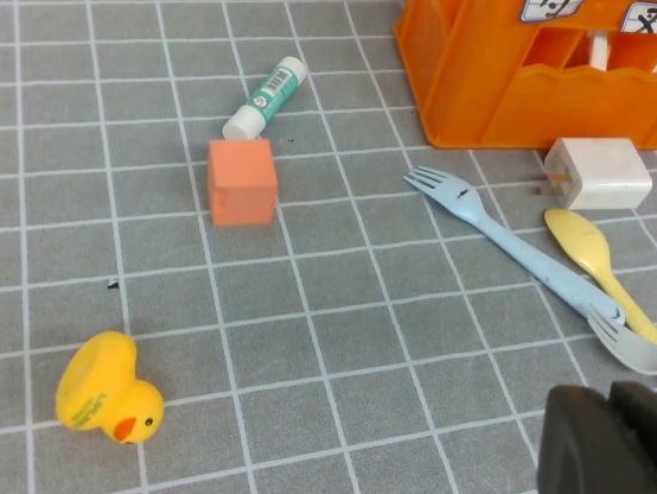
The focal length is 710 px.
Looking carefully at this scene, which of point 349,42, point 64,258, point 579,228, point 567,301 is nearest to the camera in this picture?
point 64,258

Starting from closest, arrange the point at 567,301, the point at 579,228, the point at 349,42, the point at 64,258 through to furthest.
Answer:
the point at 64,258
the point at 567,301
the point at 579,228
the point at 349,42

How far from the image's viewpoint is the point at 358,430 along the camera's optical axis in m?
0.371

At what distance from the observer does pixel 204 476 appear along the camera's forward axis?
13.52 inches

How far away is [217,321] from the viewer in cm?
39.5

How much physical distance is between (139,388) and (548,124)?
329mm

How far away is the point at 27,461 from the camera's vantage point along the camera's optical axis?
334 mm

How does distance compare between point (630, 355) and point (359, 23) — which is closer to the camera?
point (630, 355)

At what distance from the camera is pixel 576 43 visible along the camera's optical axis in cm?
44.7

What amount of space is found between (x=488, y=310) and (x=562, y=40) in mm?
172

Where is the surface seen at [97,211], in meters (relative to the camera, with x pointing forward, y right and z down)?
(0.426, -0.137, -0.021)

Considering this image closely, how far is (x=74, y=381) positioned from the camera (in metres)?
0.329

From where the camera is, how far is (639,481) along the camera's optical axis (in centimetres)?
8.2

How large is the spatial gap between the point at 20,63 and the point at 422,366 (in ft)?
1.101

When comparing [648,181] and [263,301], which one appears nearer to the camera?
[263,301]

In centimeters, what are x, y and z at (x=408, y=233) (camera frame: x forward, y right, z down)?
(45.7, 5.1, -0.9)

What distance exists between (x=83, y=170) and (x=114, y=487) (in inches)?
7.88

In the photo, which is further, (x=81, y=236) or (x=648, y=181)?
(x=648, y=181)

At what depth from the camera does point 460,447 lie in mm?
375

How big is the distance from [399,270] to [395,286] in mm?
13

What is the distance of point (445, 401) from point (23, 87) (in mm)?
337

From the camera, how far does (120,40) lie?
51.9 centimetres

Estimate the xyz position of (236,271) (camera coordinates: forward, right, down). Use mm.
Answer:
(417, -54, 14)
